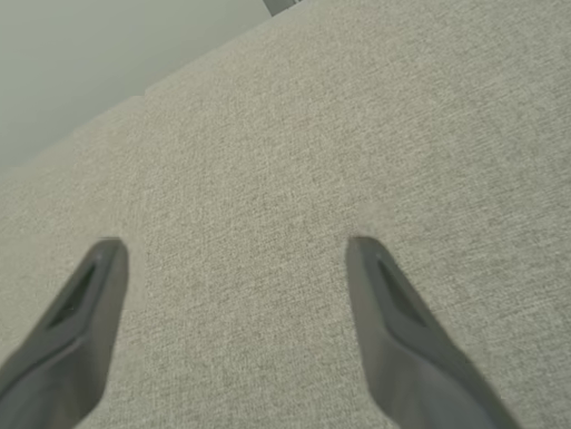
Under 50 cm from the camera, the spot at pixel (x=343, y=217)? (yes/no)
Yes

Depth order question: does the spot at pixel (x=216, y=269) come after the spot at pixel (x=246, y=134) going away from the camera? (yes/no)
No

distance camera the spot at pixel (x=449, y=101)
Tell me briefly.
Estimated at 26.3 cm.

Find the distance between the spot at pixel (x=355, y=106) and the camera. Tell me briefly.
29.2 cm.

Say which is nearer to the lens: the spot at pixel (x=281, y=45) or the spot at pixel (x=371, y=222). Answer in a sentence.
It's the spot at pixel (x=371, y=222).

